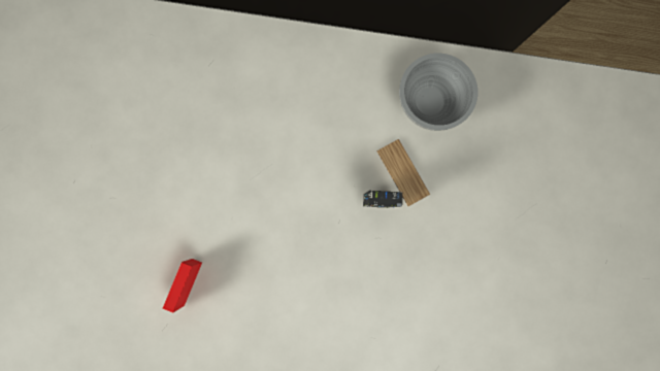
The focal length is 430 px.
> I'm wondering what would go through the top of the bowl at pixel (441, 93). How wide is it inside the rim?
roughly 7.4cm
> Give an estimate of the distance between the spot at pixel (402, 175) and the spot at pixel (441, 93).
roughly 10.8cm
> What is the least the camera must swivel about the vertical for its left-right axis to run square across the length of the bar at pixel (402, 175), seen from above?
roughly 33°
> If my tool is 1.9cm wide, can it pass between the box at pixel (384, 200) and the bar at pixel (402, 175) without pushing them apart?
no
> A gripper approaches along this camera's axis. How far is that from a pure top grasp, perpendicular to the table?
roughly 4°
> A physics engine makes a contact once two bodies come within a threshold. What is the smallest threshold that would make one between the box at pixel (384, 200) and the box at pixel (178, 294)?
roughly 19.3cm
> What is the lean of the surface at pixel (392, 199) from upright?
roughly 90°
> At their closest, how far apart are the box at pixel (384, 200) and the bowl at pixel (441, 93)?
roughly 7.7cm
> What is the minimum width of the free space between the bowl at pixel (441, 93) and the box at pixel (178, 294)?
roughly 27.8cm
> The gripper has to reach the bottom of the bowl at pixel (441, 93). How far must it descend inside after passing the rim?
roughly 4.1cm
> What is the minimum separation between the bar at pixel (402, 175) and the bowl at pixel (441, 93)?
roughly 2.7cm
